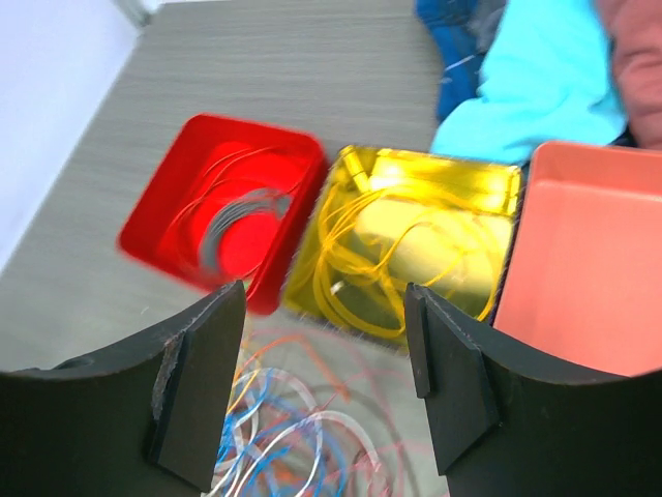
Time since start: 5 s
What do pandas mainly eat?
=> Bamboo.
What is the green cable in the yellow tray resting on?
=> That cable is yellow, not green; it rests on the tray's bottom.
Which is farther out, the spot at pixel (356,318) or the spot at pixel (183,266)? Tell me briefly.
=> That would be the spot at pixel (183,266).
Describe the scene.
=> Two dark gripper fingers reach over a grey surface with red, yellow and salmon-pink trays. The red and yellow trays hold cables, and a tangle of colourful cables lies between the fingers. Some fabric in blue and dusty pink is at the top right.
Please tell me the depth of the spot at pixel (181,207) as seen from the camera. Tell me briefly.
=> Around 489 mm.
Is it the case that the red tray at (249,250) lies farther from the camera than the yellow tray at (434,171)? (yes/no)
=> Yes
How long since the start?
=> It has been 5 seconds since the start.
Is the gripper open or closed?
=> It's open.
